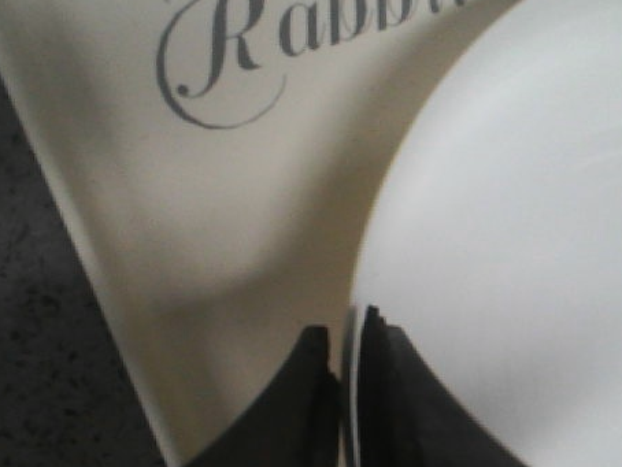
Operator: What is the depth value of pixel (328,282)? A rough figure will do. Reply in plain English.
Robot: The camera's distance to pixel (328,282) comes out to 157 mm.
Operator: What depth would a depth sensor at the camera report for pixel (387,59)? A rough figure will do. Reply in plain English.
Robot: Along the camera's viewing axis, pixel (387,59) is 166 mm out.
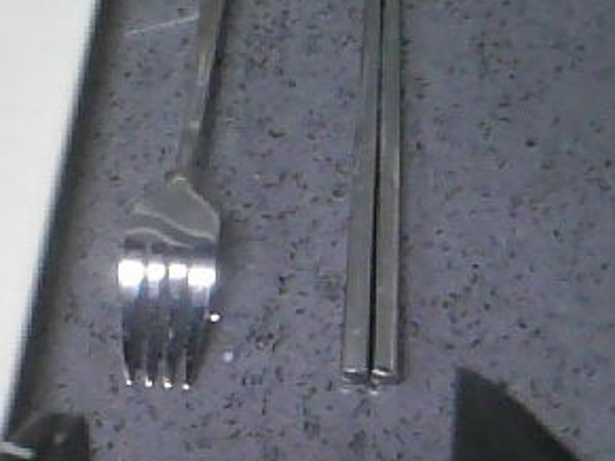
Operator: What is the depth value of pixel (315,280)? A rough figure will do. Reply in plain English.
Robot: The camera's distance to pixel (315,280) comes out to 268 mm.
Operator: What depth would a depth sensor at the camera report for pixel (501,309)? A rough figure will do. Reply in plain English.
Robot: Along the camera's viewing axis, pixel (501,309) is 264 mm out.
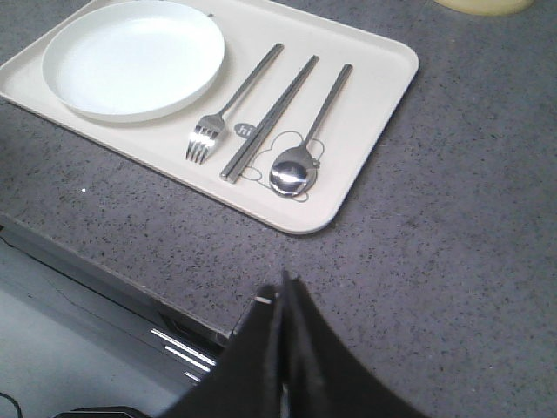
Operator: What is the depth value of pixel (491,238)? A rough figure will do. Reply in plain English.
Robot: The camera's distance to pixel (491,238) comes out to 343 mm.
Operator: What depth would a depth sensor at the camera report for pixel (24,67)? A rough figure will do. Reply in plain English.
Robot: Along the camera's viewing axis, pixel (24,67) is 455 mm out.
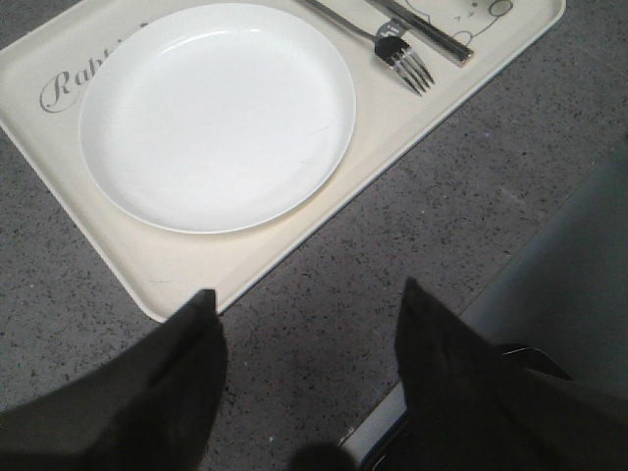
Operator: What is the depth value of pixel (191,176)? A rough figure will do. Reply in plain English.
Robot: The camera's distance to pixel (191,176) comes out to 320 mm.
Operator: What depth would a depth sensor at the camera report for pixel (94,361)? A rough figure will do. Reply in plain English.
Robot: Along the camera's viewing axis, pixel (94,361) is 277 mm out.
